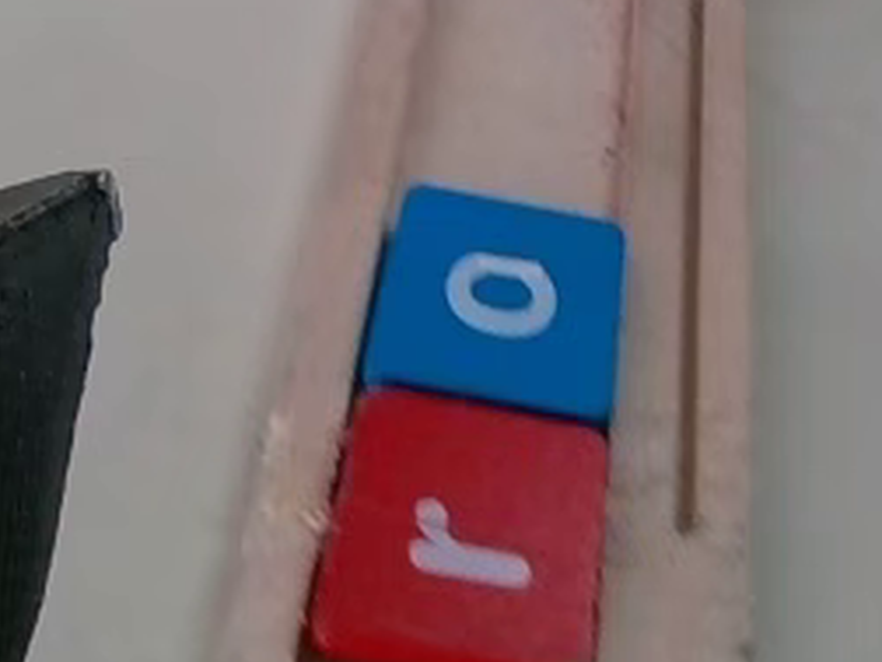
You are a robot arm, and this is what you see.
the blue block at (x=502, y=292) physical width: 31mm
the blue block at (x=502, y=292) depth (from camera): 179mm
